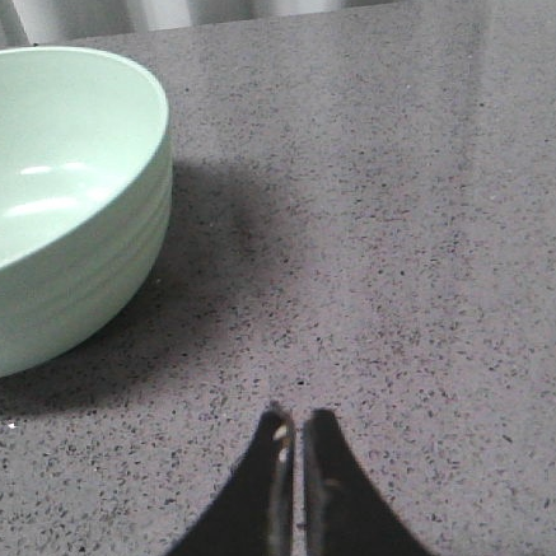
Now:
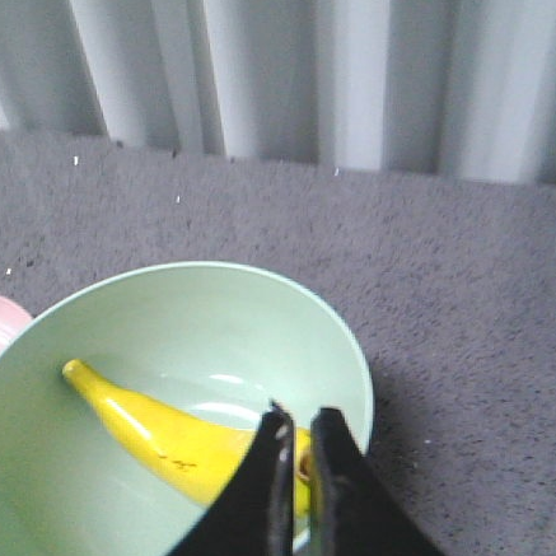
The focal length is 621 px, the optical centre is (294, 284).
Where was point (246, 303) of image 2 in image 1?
[34, 97]
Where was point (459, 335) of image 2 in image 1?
[284, 128]
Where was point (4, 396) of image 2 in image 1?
out of view
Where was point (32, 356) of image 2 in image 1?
out of view
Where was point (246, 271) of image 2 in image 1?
[22, 56]
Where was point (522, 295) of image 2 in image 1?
[339, 88]
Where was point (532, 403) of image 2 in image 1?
[357, 161]
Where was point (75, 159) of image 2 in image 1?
out of view
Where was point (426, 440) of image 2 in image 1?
[260, 210]
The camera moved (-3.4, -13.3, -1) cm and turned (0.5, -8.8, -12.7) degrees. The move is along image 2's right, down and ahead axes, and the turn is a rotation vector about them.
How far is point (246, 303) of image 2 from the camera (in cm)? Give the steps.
Same point in image 1: (34, 97)
Lens distortion: small
With the camera's turn undone = (34, 97) rotated by (-0.5, 8.8, 12.7) degrees = (184, 71)
Shift in y = 71 - 303 = -232 px
Pixels from centre = 71 - 284 = -213 px
Depth = (focal length × move down - pixels from centre × move ahead) / shift = (621 × (-13.3) - (-213) × (-1)) / (-232) = (-8259.3 - 213) / (-232) = -8472.3 / (-232) = 36.5 cm
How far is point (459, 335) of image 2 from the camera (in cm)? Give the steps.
Same point in image 1: (284, 128)
Lens distortion: small
With the camera's turn undone = (284, 128) rotated by (-0.5, 8.8, 12.7) degrees = (414, 144)
Shift in y = 144 - 335 = -191 px
Pixels from centre = 144 - 284 = -140 px
Depth = (focal length × move down - pixels from centre × move ahead) / shift = (621 × (-13.3) - (-140) × (-1)) / (-191) = (-8259.3 - 140) / (-191) = -8399.3 / (-191) = 44.0 cm
